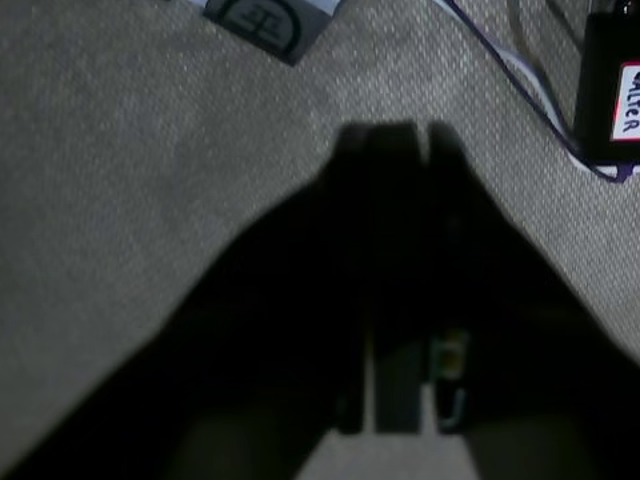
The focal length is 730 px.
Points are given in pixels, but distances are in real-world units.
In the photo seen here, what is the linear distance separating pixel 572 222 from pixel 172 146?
44.6cm

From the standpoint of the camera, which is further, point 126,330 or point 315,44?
point 126,330

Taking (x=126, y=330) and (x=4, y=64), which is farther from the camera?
(x=126, y=330)

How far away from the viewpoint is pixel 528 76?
65.3 centimetres

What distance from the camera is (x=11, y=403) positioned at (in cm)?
114.5

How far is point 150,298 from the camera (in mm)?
951

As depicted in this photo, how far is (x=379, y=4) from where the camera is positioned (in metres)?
0.63

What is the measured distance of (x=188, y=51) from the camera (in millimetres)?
690

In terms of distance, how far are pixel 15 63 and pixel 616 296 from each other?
0.72m

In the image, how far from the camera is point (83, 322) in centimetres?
100.0

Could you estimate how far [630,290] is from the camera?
2.838 ft

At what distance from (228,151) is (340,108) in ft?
0.44

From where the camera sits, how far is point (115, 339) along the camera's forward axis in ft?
3.35

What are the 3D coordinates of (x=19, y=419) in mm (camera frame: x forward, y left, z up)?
(1171, 451, -267)

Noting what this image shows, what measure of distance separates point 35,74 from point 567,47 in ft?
1.69

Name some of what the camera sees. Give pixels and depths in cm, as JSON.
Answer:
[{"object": "beige woven carpet", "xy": [120, 224], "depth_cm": 86.6}]

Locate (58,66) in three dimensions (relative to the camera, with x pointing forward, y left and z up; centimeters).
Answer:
(72.2, 25.4, 17.2)
